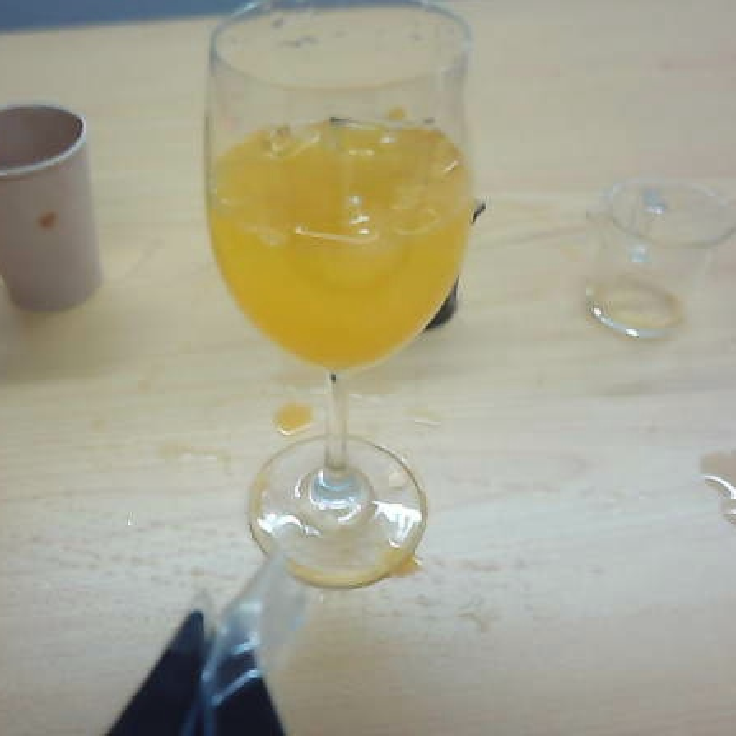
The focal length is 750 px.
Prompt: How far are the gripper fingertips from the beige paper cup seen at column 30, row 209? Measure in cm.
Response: My estimate: 31.9 cm.

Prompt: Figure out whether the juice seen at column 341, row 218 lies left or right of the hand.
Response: Looks like right.

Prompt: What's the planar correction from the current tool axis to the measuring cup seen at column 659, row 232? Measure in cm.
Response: The alignment correction needed for the measuring cup seen at column 659, row 232 in the tool frame is 23.2 cm to the right and 8.2 cm down.

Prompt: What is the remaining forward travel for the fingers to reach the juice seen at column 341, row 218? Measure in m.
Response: Approx. 0.116 m.

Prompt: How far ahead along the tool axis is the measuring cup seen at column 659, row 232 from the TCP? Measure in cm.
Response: Close to 36.5 cm.

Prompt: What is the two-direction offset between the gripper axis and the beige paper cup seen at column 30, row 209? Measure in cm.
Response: You'd move 12.0 cm to the left and 4.3 cm down.

